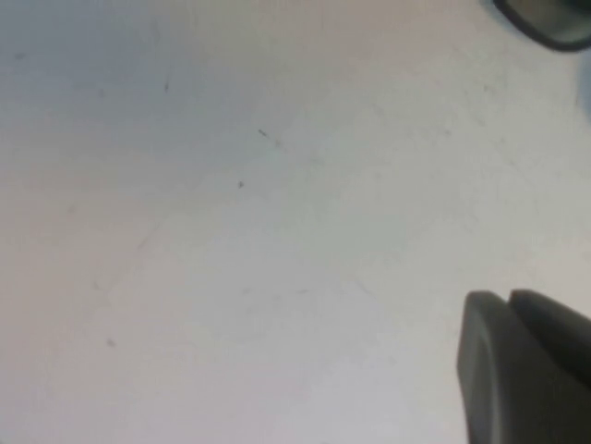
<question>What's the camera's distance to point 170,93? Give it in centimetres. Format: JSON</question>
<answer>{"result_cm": 26}</answer>
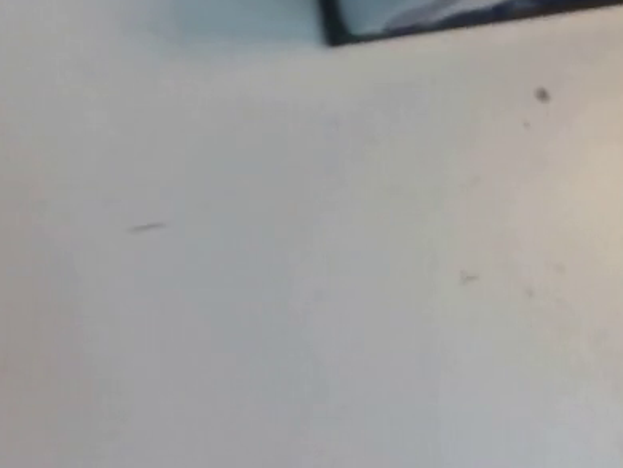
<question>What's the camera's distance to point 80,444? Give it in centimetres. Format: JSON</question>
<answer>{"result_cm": 16}</answer>
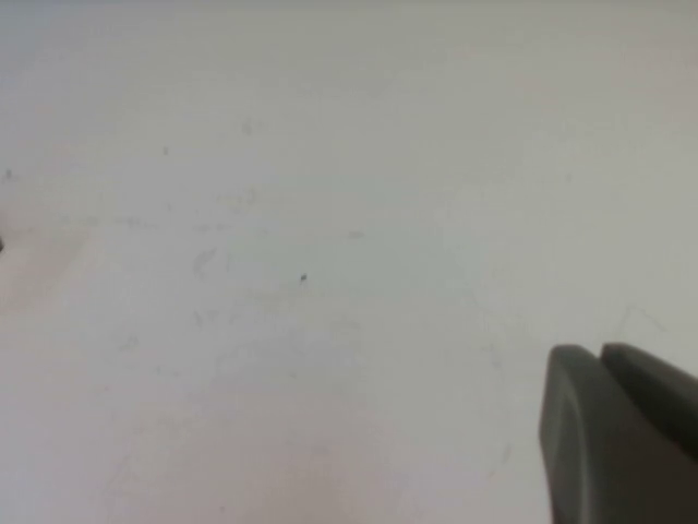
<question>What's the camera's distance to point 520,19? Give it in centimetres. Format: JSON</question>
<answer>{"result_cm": 64}</answer>
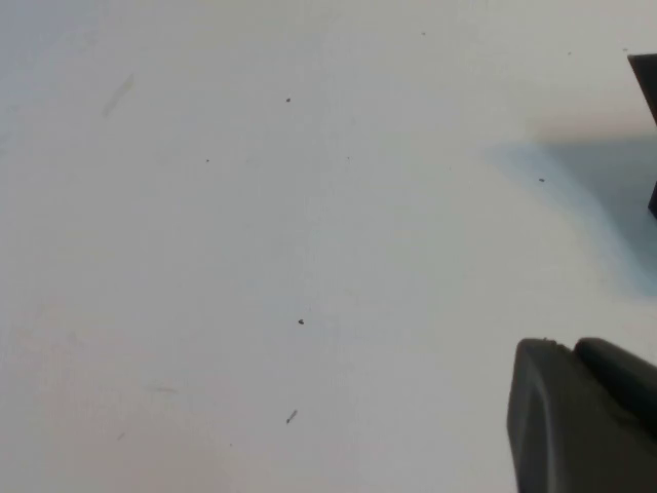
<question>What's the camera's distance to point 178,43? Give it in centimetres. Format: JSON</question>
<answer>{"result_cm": 46}</answer>
